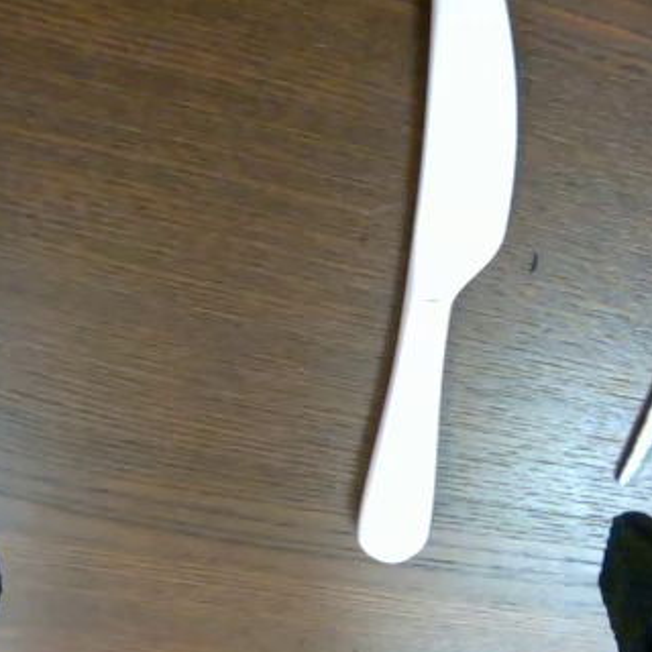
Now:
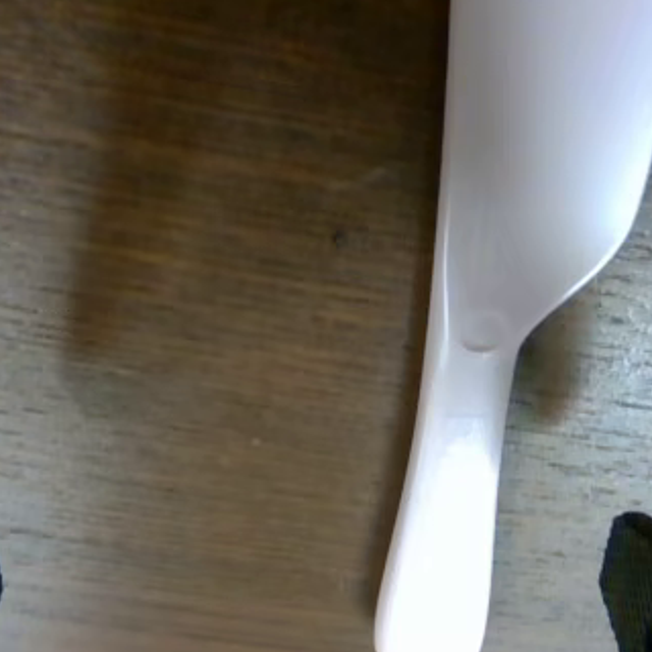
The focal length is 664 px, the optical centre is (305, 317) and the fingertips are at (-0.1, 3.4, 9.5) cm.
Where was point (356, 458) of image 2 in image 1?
[359, 381]
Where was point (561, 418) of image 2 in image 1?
[473, 355]
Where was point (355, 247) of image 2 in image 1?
[371, 246]
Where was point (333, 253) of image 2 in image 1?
[360, 249]
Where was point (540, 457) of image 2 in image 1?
[463, 382]
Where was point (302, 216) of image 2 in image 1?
[346, 228]
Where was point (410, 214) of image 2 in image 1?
[398, 229]
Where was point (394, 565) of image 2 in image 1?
[375, 466]
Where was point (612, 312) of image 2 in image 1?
[497, 288]
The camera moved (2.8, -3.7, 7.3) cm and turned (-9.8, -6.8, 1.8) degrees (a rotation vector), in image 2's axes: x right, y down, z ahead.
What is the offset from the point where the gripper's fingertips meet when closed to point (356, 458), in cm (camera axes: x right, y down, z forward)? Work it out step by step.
Match in image 1: (359, 381)
Lens distortion: small
Corrected for the turn = (359, 381) rotated by (9.8, 6.8, -1.8) degrees = (440, 264)
Parallax in y = 264 − 458 = -194 px
Pixels from centre = 264 − 317 = -53 px
Depth = (focal length × move down − pixels from centre × move ahead) ÷ parallax = (664 × (-3.7) − (-53) × 7.3) ÷ (-194) = (-2456.8 − (-386.9)) ÷ (-194) = -2069.9 ÷ (-194) = 10.7 cm
Right of the camera = (x − centre x) × depth ÷ focal length = (356 − 305) × 10.7 ÷ 664 = 0.8 cm
Down from the camera = (y − centre y) × depth ÷ focal length = (458 − 317) × 10.7 ÷ 664 = 2.3 cm
Offset = (right, down, depth) − fingertips = (0.8, 2.3, 10.7) − (-0.1, 3.4, 9.5) = (0.9, -1.1, 1.2) cm
Between the fingers? no
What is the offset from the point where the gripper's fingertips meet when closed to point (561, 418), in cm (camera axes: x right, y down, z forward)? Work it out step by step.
Match in image 1: (473, 355)
Lens distortion: small
Corrected for the turn = (473, 355) rotated by (9.8, 6.8, -1.8) degrees = (561, 233)
Parallax in y = 233 − 418 = -185 px
Pixels from centre = 233 − 317 = -84 px
Depth = (focal length × move down − pixels from centre × move ahead) ÷ parallax = (664 × (-3.7) − (-84) × 7.3) ÷ (-185) = (-2456.8 − (-613.2)) ÷ (-185) = -1843.6 ÷ (-185) = 10.0 cm
Right of the camera = (x − centre x) × depth ÷ focal length = (561 − 305) × 10.0 ÷ 664 = 3.9 cm
Down from the camera = (y − centre y) × depth ÷ focal length = (418 − 317) × 10.0 ÷ 664 = 1.5 cm
Offset = (right, down, depth) − fingertips = (3.9, 1.5, 10.0) − (-0.1, 3.4, 9.5) = (4.0, -1.9, 0.5) cm
Between the fingers? maybe
